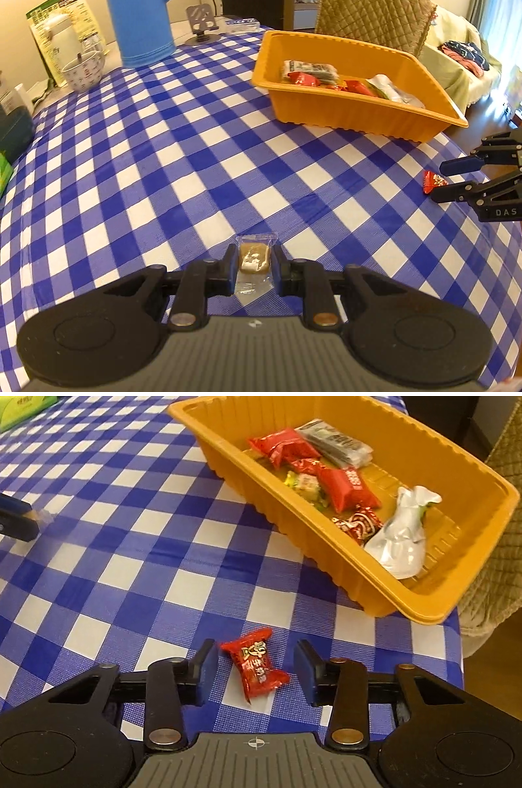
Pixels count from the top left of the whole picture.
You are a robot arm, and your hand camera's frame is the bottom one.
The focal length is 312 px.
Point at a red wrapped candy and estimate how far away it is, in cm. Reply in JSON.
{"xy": [255, 663], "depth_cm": 16.1}
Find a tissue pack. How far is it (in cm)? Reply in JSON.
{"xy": [22, 396], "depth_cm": 39.1}
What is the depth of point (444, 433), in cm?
80.6
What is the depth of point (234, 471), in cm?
24.4
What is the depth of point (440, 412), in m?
0.764
